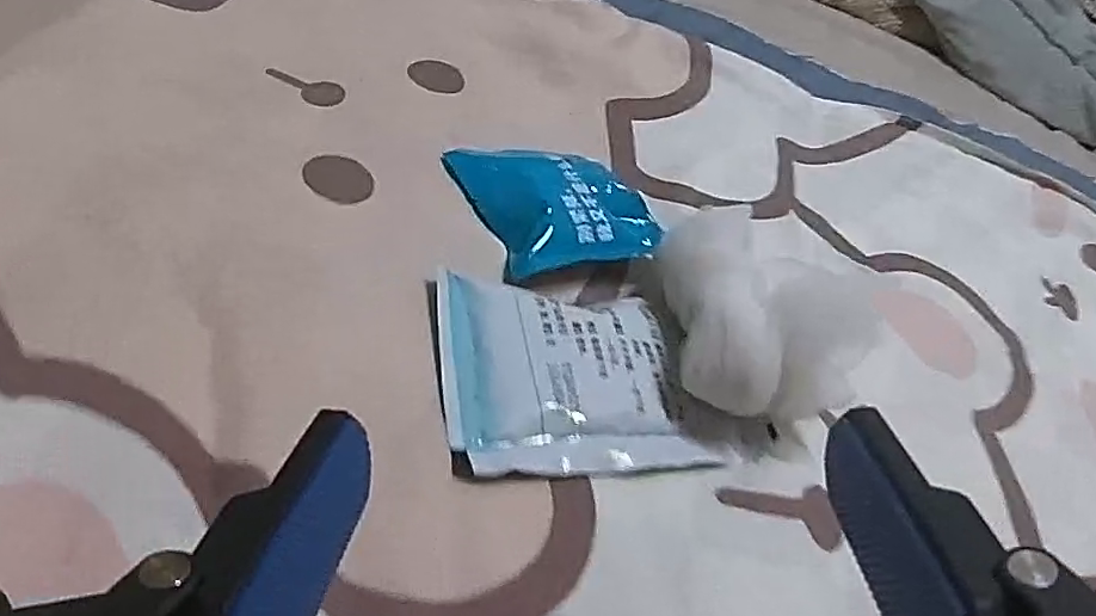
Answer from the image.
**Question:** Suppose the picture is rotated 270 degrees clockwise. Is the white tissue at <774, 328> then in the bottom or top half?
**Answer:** top

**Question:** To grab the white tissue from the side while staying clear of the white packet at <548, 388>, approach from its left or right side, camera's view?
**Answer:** right

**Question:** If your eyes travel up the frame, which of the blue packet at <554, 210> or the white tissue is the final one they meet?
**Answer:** the blue packet

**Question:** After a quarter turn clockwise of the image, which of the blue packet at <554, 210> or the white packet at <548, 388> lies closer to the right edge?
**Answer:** the blue packet

